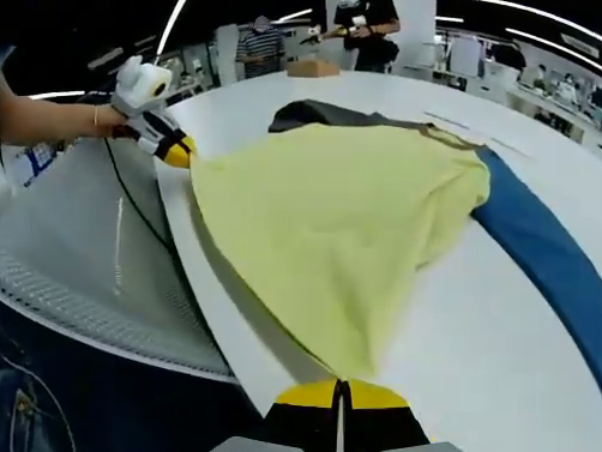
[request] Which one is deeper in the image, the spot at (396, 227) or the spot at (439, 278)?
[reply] The spot at (396, 227)
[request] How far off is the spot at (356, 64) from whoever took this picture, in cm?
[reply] 136.9cm
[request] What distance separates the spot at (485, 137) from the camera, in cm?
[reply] 40.2cm
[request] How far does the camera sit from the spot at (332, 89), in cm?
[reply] 78.4cm
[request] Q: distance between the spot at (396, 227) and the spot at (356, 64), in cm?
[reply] 158.1cm
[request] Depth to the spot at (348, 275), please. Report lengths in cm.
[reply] 17.8cm
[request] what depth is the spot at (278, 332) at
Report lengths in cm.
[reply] 16.3cm
